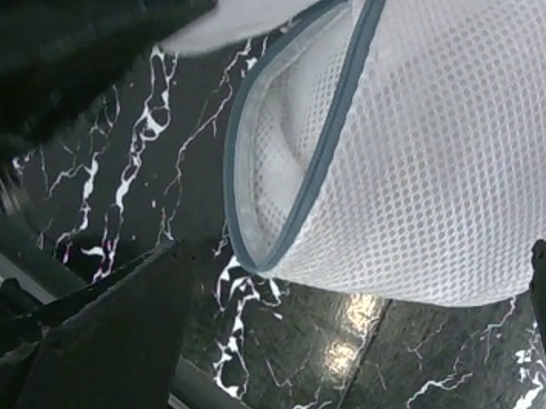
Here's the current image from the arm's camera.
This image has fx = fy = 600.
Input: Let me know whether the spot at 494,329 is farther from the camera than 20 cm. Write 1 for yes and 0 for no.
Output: 1
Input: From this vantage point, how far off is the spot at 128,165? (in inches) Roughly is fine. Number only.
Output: 17
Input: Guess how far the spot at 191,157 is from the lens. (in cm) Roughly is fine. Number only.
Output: 41
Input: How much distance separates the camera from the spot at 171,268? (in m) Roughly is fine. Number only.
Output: 0.14
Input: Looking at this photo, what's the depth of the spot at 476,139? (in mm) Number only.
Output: 220
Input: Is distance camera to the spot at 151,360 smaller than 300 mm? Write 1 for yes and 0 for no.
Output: 1
